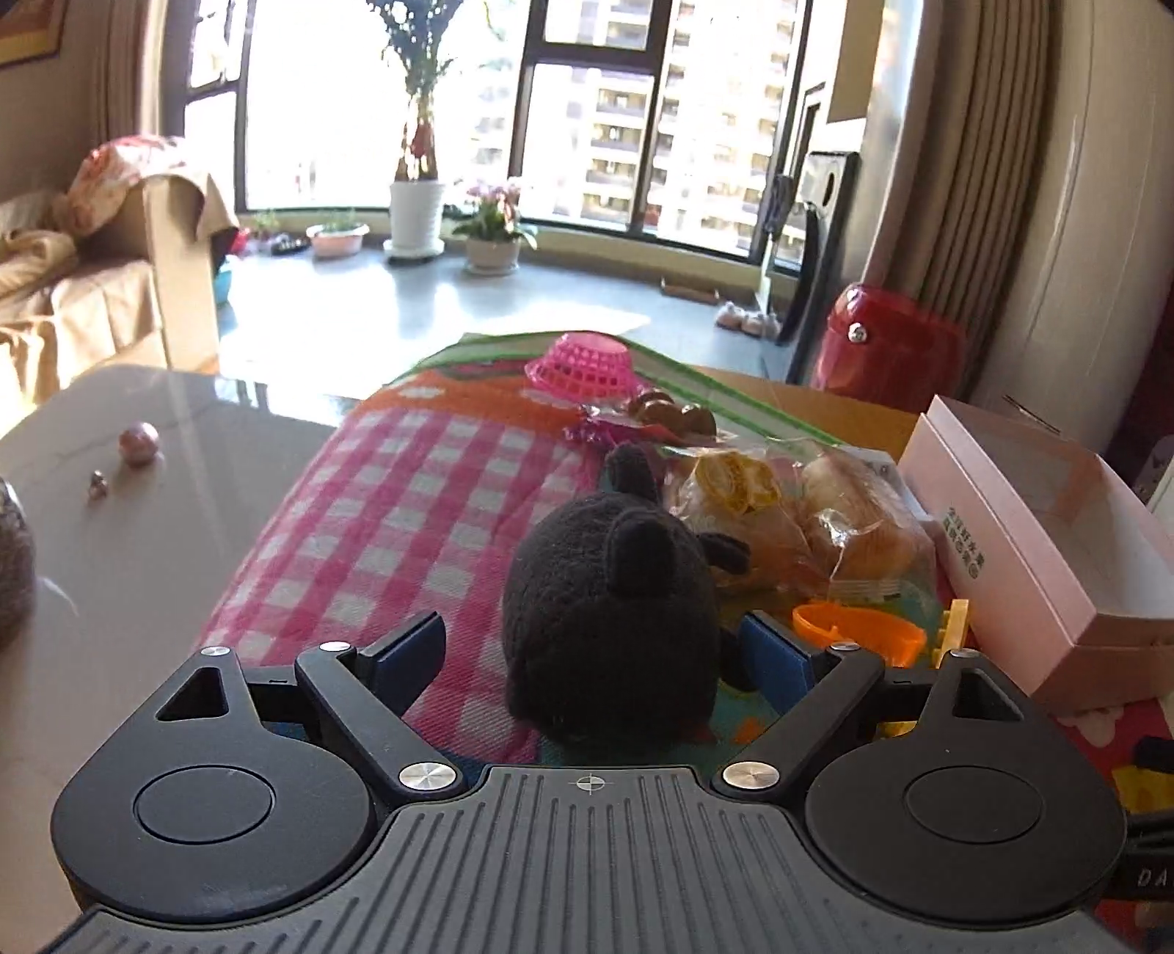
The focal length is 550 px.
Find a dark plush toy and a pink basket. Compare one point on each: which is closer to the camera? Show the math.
Dark plush toy: at (609, 604), depth ≈ 13.7 cm
Pink basket: at (585, 365), depth ≈ 34.6 cm
Compare the depths: 13.7 < 34.6
Closer to the camera: dark plush toy
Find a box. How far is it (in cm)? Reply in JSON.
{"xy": [1062, 564], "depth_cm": 17.7}
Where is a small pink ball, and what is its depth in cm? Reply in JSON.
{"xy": [140, 439], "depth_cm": 42.0}
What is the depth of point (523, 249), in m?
2.69
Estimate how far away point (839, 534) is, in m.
0.22
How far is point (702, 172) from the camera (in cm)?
250.5
